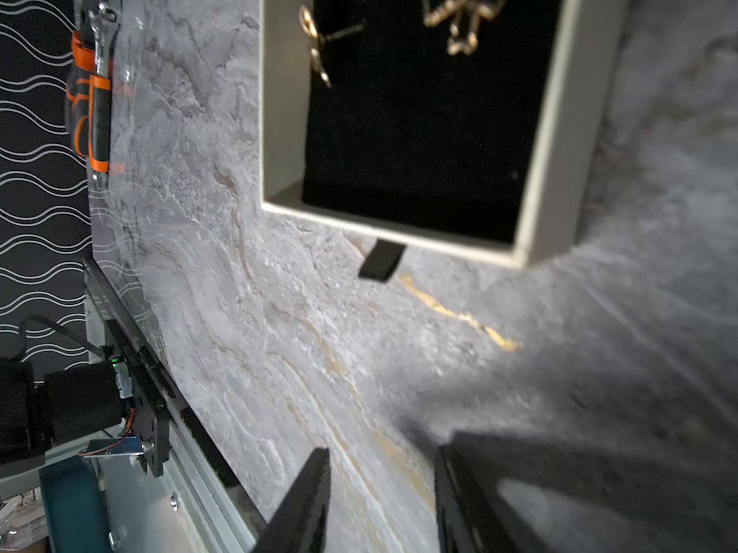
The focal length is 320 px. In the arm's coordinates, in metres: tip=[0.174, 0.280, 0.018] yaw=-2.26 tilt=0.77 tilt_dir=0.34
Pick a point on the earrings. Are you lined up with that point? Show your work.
Earrings: at (317, 45)
Going straight down, the gripper lands at: (414, 446)
Error right in the picture ≈ -0.011 m
Error up in the picture ≈ 0.106 m
Picture right, in the arm's axes = (cos(yaw), sin(yaw)) = (cos(-2.26), sin(-2.26)) = (-0.636, -0.772)
Picture up, in the arm's axes = (-sin(yaw), cos(yaw)) = (0.772, -0.636)
Move = error right × picture right + error up × picture up = -0.011 × (-0.636, -0.772) + 0.106 × (0.772, -0.636) = (0.089, -0.059) m
New position = tip + move = (0.174, 0.280) + (0.089, -0.059) = (0.263, 0.221) m
Distance to move = √(0.089² + (-0.059)²) = 0.107 m
Lined up (within 0.02 m)? 0.107 ≥ 0.02, so no
